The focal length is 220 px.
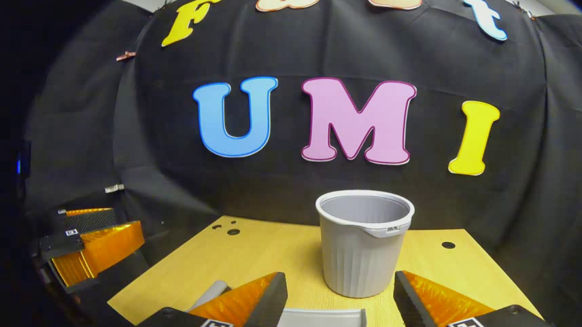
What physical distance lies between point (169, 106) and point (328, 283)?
0.888 meters

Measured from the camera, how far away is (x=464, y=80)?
1.567 ft

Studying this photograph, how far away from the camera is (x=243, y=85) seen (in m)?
0.661

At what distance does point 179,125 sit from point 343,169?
650 millimetres

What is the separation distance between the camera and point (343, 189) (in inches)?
27.43

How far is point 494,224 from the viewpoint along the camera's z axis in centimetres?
54.6

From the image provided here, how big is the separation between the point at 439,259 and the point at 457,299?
58.4cm

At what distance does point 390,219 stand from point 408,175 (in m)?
0.234

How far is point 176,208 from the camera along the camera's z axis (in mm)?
846

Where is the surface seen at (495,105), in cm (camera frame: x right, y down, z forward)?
(65.3, -25.0, 45.5)

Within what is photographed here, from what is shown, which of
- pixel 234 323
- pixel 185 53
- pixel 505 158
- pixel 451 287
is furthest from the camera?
pixel 185 53

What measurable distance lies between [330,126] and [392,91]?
8.88 inches

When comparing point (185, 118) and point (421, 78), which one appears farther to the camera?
point (185, 118)

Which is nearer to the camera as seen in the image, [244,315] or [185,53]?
[244,315]

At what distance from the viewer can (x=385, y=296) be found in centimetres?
38.2

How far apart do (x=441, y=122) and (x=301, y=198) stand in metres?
0.552

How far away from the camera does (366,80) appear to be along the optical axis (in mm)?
577

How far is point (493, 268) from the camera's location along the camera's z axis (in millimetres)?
346

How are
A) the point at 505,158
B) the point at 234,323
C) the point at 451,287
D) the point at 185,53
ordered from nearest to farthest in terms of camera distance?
the point at 234,323 < the point at 451,287 < the point at 505,158 < the point at 185,53

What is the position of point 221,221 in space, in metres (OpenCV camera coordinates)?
(-0.305, 0.268, 0.871)

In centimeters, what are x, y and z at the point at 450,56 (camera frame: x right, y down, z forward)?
(46.6, -40.8, 46.8)

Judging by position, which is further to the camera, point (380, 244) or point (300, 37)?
point (300, 37)

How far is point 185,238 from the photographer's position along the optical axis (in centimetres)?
85.7
